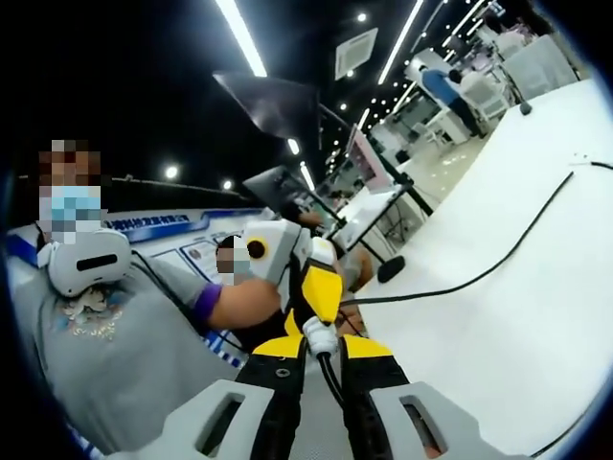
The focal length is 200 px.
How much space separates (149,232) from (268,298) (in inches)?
76.50

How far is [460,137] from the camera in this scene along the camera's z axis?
2.822 metres

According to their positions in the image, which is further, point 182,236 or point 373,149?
point 182,236

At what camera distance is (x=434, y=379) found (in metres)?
0.195

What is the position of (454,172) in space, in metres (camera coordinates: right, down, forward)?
(2.271, -1.102, 2.624)

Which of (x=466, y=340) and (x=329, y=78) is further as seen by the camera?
(x=329, y=78)

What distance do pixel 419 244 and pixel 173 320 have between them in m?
0.620

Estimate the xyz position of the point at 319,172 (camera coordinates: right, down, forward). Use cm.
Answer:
(9.7, -166.8, 492.0)

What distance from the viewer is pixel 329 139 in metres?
4.610

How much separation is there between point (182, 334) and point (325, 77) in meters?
3.473

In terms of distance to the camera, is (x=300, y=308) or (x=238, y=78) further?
(x=238, y=78)

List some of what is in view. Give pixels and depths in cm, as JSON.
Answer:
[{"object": "gland", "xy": [319, 335], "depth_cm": 11.9}]

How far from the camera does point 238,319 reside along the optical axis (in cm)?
37.2

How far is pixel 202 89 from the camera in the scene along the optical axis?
53.92 inches

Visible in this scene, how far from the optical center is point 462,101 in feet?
6.495

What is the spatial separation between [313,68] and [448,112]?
101.17 inches

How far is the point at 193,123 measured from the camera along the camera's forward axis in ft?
5.345

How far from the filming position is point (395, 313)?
0.405m
